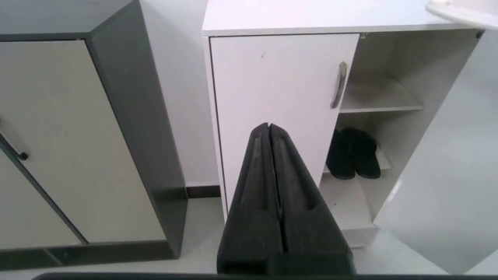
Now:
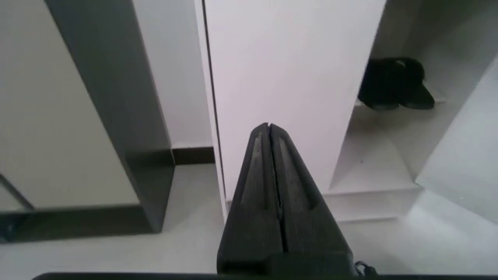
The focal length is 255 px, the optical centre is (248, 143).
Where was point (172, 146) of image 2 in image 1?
[186, 184]
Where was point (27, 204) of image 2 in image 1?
[84, 240]
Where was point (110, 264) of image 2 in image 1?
out of view
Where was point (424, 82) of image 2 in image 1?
[376, 153]
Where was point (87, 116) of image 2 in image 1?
[137, 188]
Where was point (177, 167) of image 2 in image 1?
[189, 200]
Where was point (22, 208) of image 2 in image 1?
[80, 243]
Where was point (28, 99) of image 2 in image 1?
[99, 180]
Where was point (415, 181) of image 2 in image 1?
[373, 223]
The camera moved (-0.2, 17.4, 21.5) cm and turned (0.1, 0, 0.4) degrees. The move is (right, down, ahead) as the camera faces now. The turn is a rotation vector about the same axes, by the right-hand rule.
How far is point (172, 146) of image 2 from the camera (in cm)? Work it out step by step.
Match in image 1: (186, 184)
Lens distortion: small
Without the rotation = (186, 184) rotated by (-0.1, 0, -0.4) degrees = (186, 185)
Disparity in y = 185 - 146 = 39 px
Pixels from centre = 185 - 143 = 42 px
Depth = (focal length × move down - pixels from centre × move ahead) / disparity = (255 × 17.4 - 42 × 21.5) / 39 = (4437 - 903) / 39 = 3534 / 39 = 90.6 cm
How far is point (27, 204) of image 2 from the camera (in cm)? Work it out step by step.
Match in image 1: (84, 240)
Lens distortion: small
Without the rotation = (84, 240) rotated by (-0.1, 0, -0.4) degrees = (85, 242)
Disparity in x = 85 - 27 = 58 px
Pixels from centre = 85 - 248 = -163 px
Depth = (focal length × move right - pixels from centre × move ahead) / disparity = (255 × (-0.2) - (-163) × 21.5) / 58 = (-51 - (-3504.5)) / 58 = 3453.5 / 58 = 59.5 cm
